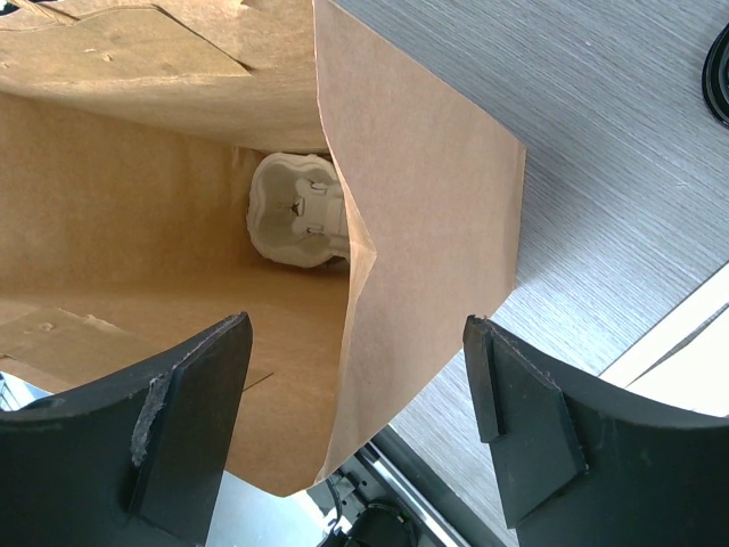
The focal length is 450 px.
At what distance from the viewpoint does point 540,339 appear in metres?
0.38

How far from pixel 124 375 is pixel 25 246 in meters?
0.25

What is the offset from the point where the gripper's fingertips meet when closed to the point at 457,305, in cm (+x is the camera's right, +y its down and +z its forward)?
(4.4, -0.3, 5.1)

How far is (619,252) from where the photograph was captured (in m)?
0.34

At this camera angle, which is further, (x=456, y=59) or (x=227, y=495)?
(x=227, y=495)

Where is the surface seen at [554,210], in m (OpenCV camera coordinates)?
(0.153, -0.051, 0.362)

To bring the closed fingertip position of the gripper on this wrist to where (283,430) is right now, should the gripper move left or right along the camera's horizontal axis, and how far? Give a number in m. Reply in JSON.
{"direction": "left", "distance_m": 0.025}

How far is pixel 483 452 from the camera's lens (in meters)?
0.42

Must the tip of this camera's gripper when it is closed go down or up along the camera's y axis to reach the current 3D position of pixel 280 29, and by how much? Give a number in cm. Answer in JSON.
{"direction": "up", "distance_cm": 8.3}

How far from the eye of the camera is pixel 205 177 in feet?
1.33

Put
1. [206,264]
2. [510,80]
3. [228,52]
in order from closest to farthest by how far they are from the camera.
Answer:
1. [228,52]
2. [510,80]
3. [206,264]

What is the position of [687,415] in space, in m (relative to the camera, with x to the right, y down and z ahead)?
(0.051, 0.023, 0.071)

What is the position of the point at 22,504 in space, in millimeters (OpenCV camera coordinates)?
(-43, 29, 56)

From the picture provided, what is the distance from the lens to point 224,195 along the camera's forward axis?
43.4cm

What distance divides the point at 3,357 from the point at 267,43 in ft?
0.54

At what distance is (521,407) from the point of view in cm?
10.0

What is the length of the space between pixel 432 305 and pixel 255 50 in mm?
105

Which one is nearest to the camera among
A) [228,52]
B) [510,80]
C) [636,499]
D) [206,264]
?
[636,499]

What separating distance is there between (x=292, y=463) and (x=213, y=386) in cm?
3.7

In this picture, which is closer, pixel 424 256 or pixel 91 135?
pixel 424 256

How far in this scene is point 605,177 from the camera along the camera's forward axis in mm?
342

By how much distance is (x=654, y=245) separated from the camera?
1.096ft

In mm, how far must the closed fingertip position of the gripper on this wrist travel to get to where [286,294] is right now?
205

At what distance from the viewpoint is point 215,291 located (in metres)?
0.34

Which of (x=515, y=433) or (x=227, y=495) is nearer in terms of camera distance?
(x=515, y=433)

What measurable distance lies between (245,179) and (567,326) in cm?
33.5

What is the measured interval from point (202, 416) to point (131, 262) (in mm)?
286
